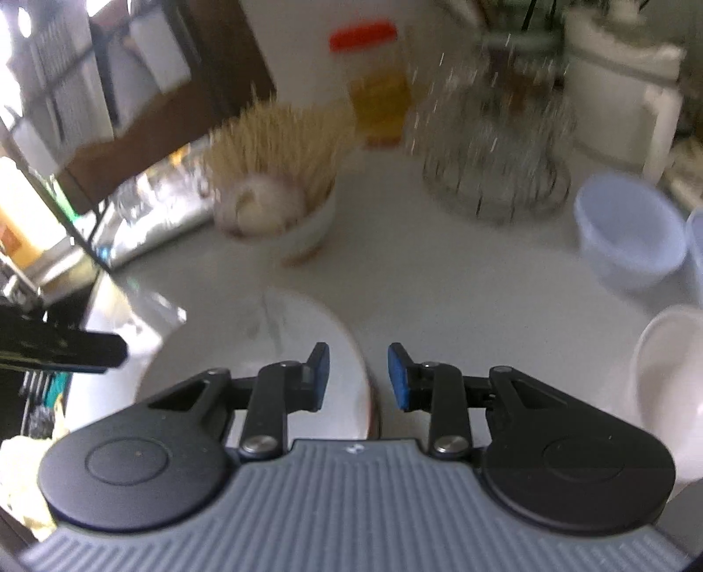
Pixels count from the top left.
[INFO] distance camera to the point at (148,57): 236 mm
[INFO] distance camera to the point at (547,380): 190 mm
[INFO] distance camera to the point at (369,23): 337 mm
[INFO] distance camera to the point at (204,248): 379 mm
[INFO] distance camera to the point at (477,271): 264 mm
